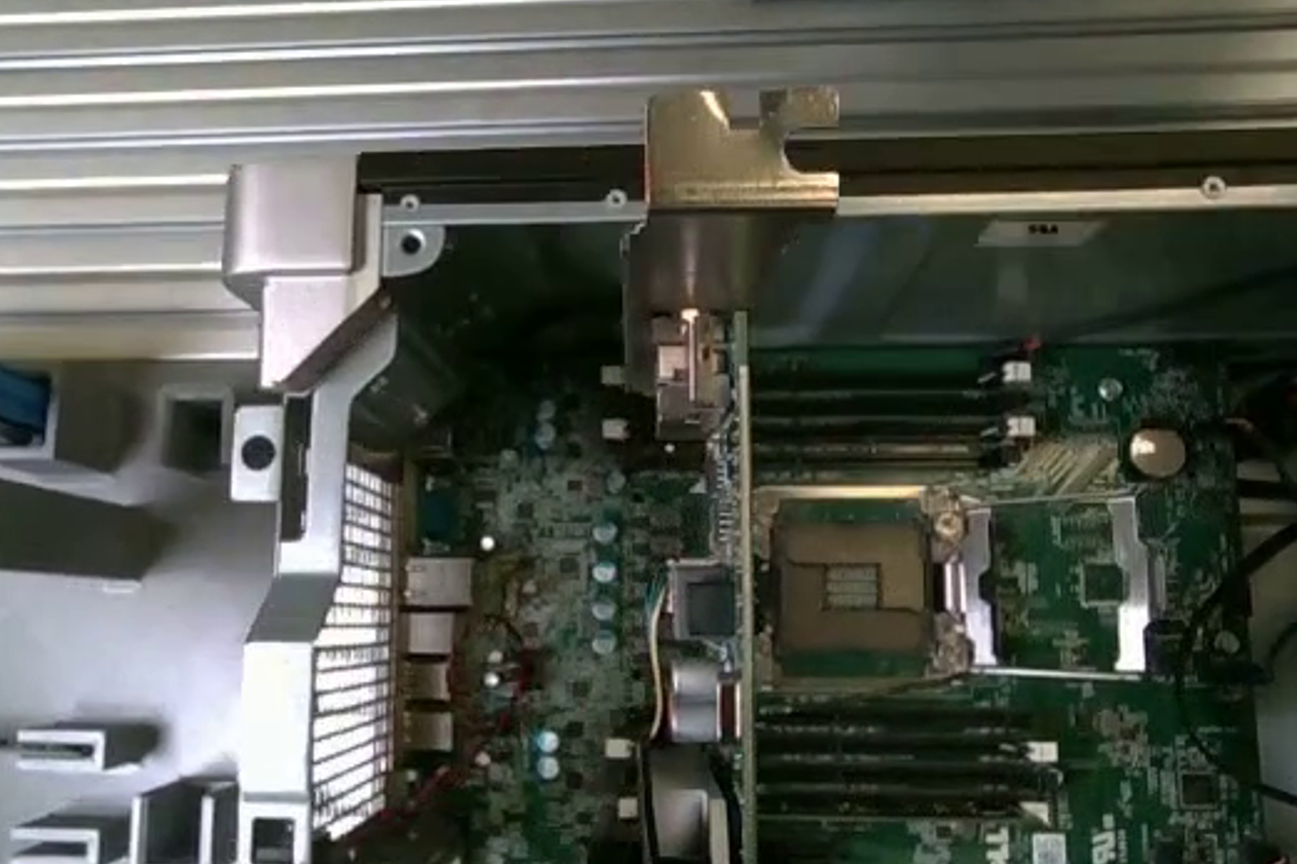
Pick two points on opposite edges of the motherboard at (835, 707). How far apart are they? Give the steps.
Actual span ≈ 28.9 cm
Edges: (455, 716), (1251, 699)
Span in pixels = sqrt((1251 - 455)^2 + (716 - 699)^2) = 796 px
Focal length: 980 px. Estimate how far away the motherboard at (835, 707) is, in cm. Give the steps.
Distance from the camera = focal length * actual span / span in pixels = 980 * 28.9 / 796 = 35.6 cm
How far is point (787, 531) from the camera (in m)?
0.365
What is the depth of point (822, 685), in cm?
35.9
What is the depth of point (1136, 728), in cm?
35.0
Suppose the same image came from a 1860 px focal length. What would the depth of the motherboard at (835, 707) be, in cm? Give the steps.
Distance from the camera = focal length * actual span / span in pixels = 1860 * 28.9 / 796 = 67.5 cm
